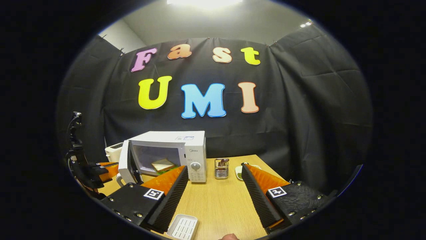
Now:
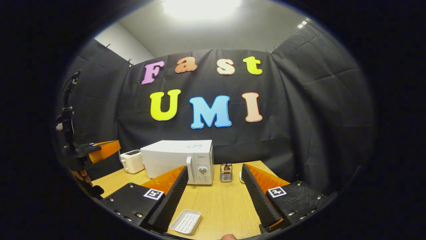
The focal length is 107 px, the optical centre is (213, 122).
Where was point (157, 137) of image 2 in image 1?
[144, 127]
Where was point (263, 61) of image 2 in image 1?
[261, 53]
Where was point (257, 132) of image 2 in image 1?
[252, 124]
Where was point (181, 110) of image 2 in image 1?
[171, 98]
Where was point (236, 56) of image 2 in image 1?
[234, 46]
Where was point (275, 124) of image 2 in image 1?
[271, 116]
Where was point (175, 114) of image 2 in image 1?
[165, 102]
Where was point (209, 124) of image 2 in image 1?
[201, 114]
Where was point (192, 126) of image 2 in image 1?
[183, 115]
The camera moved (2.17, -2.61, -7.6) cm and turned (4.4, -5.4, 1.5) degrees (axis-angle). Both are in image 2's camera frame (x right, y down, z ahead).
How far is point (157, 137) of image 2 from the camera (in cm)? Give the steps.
Match in image 1: (144, 127)
Lens distortion: too large to triangulate
Depth ≈ 90.9 cm
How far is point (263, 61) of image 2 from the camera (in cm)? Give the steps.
Match in image 1: (261, 53)
Lens distortion: too large to triangulate
Depth ≈ 93.9 cm
